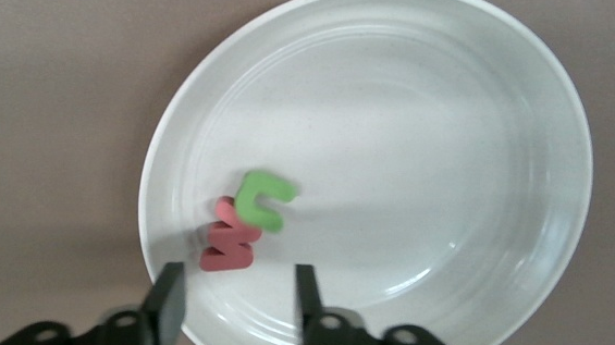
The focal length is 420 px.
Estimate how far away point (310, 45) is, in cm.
17.3
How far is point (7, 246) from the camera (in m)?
0.201
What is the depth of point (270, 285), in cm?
20.8
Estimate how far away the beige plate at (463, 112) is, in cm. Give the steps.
Physical size ≈ 19.3 cm
Opposite edges: (138, 211), (591, 147)
Apparent size = √((591 − 138)² + (211 − 147)²) = 457 px
Depth = focal length × physical size / apparent size = 420 × 19.3 / 457 = 17.7 cm
